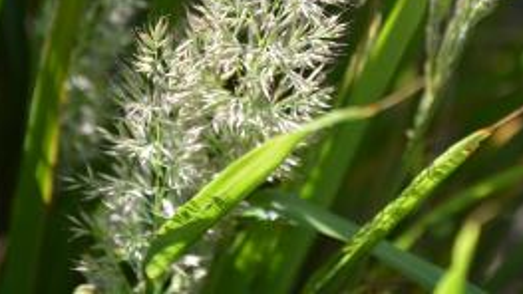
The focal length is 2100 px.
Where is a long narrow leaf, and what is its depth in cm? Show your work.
Pixel: (233, 189)
Endpoints: (146, 267), (380, 106)
Apparent span = √((380 − 146)² + (267 − 106)²) = 284 px
Real span ≈ 8.5 cm
Distance from the camera = focal length × real span ÷ apparent span = 2100 × 8.5 ÷ 284 = 62.9 cm
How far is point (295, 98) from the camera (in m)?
0.644
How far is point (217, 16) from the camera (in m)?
0.613
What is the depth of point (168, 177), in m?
0.641
